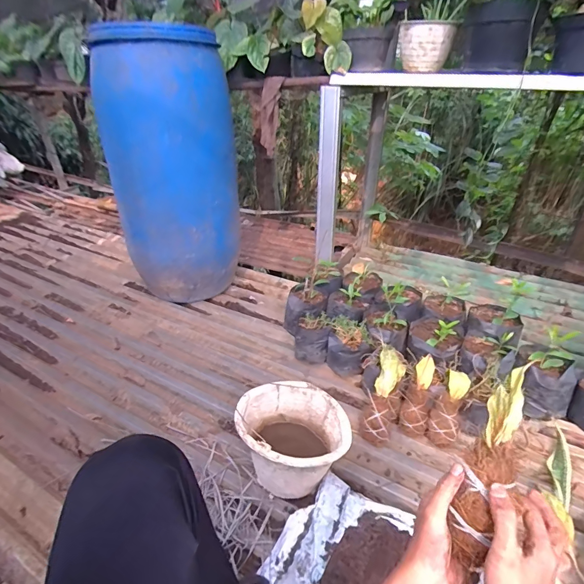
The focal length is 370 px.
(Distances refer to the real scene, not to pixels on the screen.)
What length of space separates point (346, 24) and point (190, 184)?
32.13 inches

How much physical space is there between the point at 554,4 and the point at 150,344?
150.9cm

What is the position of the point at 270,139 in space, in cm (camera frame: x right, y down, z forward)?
(-8.0, -58.2, 140.5)

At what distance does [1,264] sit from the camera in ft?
5.310

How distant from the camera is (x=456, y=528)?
389mm

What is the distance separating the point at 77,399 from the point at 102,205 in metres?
1.713

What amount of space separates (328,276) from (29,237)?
1.818 m

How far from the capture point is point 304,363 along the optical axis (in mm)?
1211

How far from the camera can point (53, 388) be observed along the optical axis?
3.570ft

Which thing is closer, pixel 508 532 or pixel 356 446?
pixel 508 532

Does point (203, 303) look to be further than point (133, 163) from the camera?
Yes

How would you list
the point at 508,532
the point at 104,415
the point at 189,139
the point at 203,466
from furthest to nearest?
the point at 189,139 → the point at 104,415 → the point at 203,466 → the point at 508,532

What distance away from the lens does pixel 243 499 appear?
786 millimetres

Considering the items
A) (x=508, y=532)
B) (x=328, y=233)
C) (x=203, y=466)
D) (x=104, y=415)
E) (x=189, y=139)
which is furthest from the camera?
(x=328, y=233)

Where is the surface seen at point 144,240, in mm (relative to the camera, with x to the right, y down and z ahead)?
(-532, -185, 1327)

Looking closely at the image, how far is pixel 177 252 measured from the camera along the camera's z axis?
130.8 centimetres

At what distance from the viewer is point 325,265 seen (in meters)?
1.422

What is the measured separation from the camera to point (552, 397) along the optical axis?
912 millimetres

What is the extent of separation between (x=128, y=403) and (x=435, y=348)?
2.966ft

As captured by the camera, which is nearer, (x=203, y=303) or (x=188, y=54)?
(x=188, y=54)

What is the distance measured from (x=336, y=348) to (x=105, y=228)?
5.592 feet

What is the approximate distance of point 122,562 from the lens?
327 millimetres

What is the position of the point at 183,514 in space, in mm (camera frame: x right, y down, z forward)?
(-105, 216, 357)
